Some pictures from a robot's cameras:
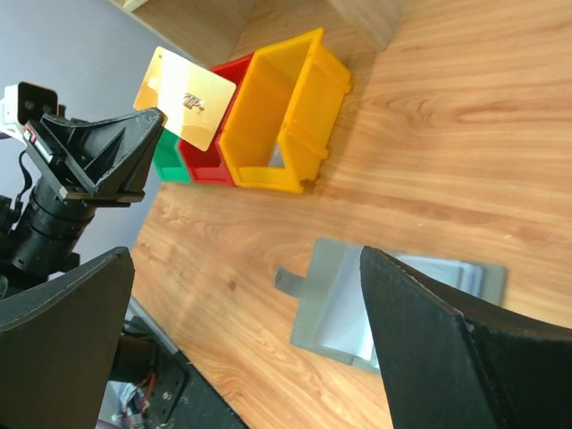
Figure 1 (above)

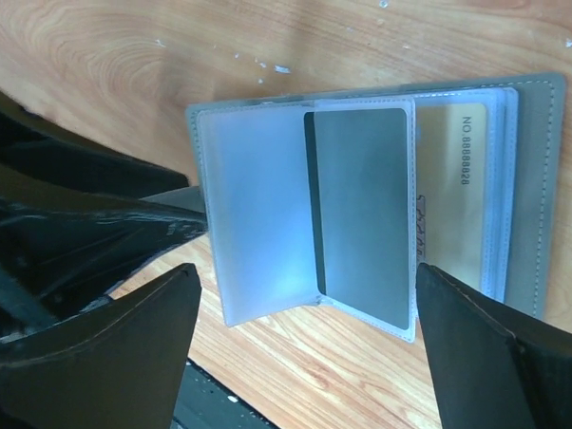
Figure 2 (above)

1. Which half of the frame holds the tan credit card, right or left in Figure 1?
left
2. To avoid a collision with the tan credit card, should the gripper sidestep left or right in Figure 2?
left
